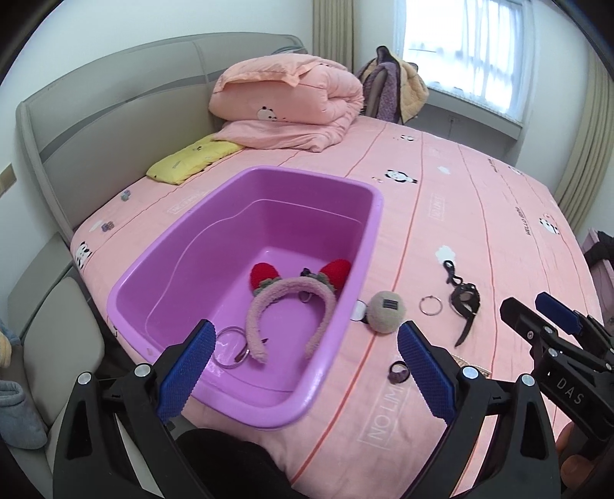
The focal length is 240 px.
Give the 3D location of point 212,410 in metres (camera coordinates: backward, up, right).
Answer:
(-0.275, -0.230, -0.142)

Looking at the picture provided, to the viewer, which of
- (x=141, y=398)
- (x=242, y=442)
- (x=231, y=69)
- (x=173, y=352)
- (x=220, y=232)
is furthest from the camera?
(x=231, y=69)

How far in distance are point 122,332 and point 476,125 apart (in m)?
3.20

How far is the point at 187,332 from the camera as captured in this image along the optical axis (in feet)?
1.08

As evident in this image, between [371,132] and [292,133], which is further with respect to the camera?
[371,132]

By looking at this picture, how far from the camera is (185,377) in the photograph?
0.07m

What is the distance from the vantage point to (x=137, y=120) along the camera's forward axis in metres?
0.65

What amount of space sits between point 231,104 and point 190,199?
55.8 centimetres

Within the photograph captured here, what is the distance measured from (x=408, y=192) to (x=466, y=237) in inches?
9.76

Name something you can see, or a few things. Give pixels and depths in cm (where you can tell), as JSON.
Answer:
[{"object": "metal bangle", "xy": [230, 347]}, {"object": "grey headboard", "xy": [115, 127]}, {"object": "thin hoop", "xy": [432, 306]}, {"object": "purple tub", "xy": [192, 246], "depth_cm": 32.0}, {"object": "folded pink quilt", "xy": [288, 104], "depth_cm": 81.7}, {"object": "yellow pillow", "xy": [188, 161], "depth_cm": 80.2}]

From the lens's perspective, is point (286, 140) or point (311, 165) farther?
point (286, 140)

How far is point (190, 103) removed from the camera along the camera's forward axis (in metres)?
0.84

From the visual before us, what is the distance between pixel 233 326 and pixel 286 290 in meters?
0.11

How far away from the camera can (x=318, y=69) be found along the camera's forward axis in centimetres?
73.8

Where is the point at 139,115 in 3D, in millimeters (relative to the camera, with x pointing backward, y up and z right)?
(-647, 579, -693)

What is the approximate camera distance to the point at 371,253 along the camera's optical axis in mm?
249

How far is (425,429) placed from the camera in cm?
24.8

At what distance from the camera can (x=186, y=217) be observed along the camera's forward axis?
0.30m
